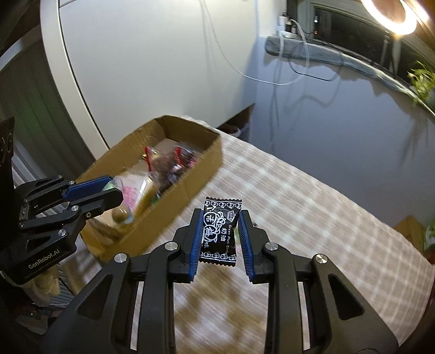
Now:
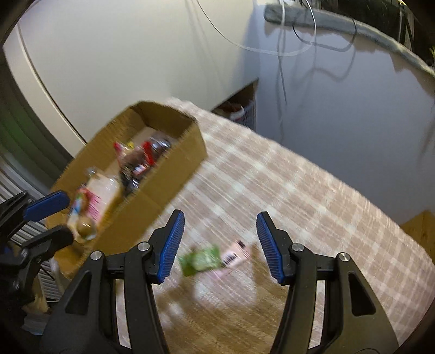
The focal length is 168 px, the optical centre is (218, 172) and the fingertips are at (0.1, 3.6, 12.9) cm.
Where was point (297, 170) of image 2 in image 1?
[290, 174]
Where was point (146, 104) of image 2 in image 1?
[170, 118]
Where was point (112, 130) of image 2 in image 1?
[137, 137]
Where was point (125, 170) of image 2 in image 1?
[155, 170]
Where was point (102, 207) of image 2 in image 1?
[138, 197]
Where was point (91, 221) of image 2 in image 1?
[127, 208]
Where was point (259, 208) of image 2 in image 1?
[265, 200]
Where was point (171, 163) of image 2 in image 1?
[202, 165]
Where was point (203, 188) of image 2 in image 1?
[221, 186]
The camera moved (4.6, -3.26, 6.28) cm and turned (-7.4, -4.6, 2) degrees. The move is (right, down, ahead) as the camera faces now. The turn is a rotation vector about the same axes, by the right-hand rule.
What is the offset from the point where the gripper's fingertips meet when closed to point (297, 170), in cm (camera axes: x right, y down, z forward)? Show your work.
Match in image 1: (290, 174)
Lens distortion: small
Corrected for the turn = (290, 174) rotated by (7.4, 4.6, -2) degrees = (307, 149)
Parallax in y = 149 − 170 = -21 px
Pixels from centre = 149 − 172 = -23 px
Depth = (focal length × move down − pixels from centre × move ahead) / parallax = (168 × (-3.26) − (-23) × 6.28) / (-21) = (-547.68 − (-144.44)) / (-21) = -403.24 / (-21) = 19.2 cm
Right of the camera ≈ 9.7 cm
Down from the camera ≈ -0.2 cm
Offset = (right, down, depth) − fingertips = (9.7, -0.2, 19.2) − (0.1, 3.6, 12.9) = (9.6, -3.8, 6.3) cm
If I closed now, would that point be between the fingertips? no
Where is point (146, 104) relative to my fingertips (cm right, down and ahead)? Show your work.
Match in image 1: (170, 118)
Lens distortion: too large to triangulate
Estimated depth ≈ 24.8 cm
Right of the camera ≈ -12.2 cm
Down from the camera ≈ -11.3 cm
Offset = (right, down, depth) − fingertips = (-12.2, -11.3, 24.8) − (0.1, 3.6, 12.9) = (-12.3, -14.9, 11.9) cm
If I closed now, would that point be between the fingertips? no
